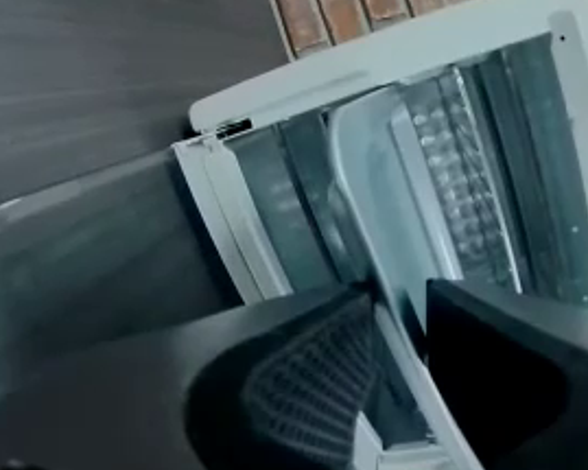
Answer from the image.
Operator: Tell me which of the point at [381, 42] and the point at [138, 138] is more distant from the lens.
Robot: The point at [138, 138].
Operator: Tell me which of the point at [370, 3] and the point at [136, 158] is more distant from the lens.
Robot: The point at [370, 3].
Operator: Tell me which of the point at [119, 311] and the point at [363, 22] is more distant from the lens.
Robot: The point at [363, 22].
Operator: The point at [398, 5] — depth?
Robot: 342 mm.
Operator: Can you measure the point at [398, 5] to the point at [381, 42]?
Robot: 296 mm.
